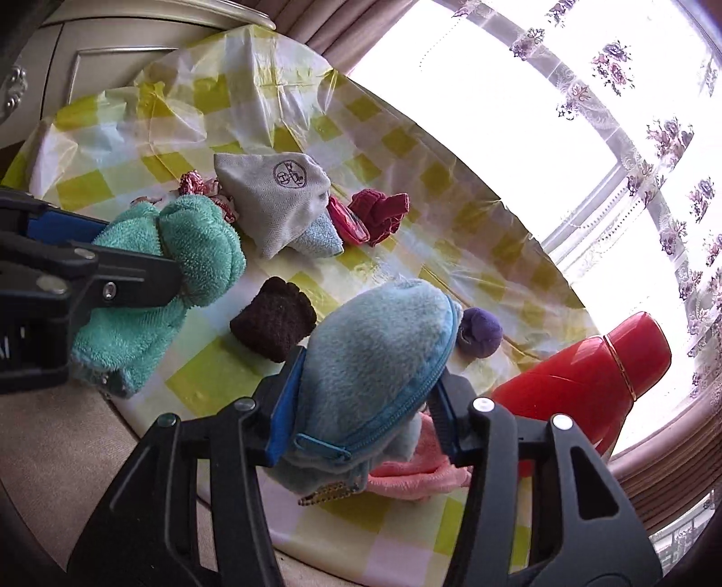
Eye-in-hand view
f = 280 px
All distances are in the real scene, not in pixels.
Tell me how far it is between the spot at pixel (x=224, y=247) and the spot at pixel (x=195, y=165). Somewhere around 24.5 cm.
Depth reading at the spot at pixel (x=522, y=76)? I'd estimate 44.6 cm.
What is the Euclidean distance between the spot at pixel (x=187, y=266) and the spot at pixel (x=196, y=195)? Roughly 3.4 cm in a straight line.
Determine whether the spot at pixel (x=331, y=185) is located at a distance greater than 60 cm from the camera. no
